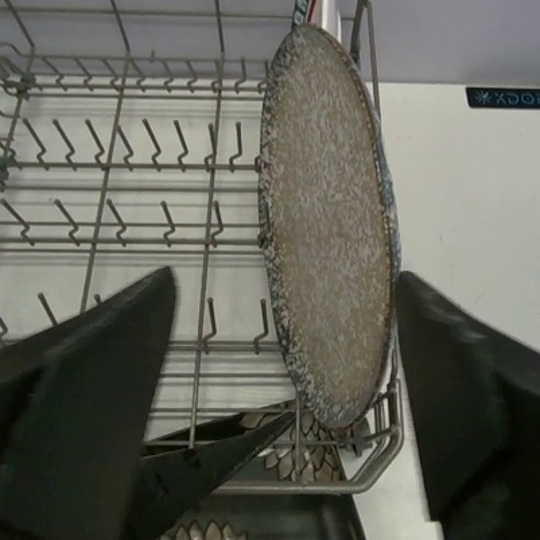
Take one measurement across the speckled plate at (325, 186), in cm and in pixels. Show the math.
Actual span ≈ 25.3 cm
Opposite edges: (303, 25), (354, 421)
Apparent span = √((354 − 303)² + (421 − 25)²) = 399 px
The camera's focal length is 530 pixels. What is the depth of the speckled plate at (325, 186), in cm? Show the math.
Distance from the camera = focal length × actual span ÷ apparent span = 530 × 25.3 ÷ 399 = 33.6 cm
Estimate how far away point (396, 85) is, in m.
0.654
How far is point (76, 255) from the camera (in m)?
0.532
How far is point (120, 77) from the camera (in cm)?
62.8
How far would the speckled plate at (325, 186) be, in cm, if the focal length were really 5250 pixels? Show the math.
Distance from the camera = focal length × actual span ÷ apparent span = 5250 × 25.3 ÷ 399 = 332.9 cm
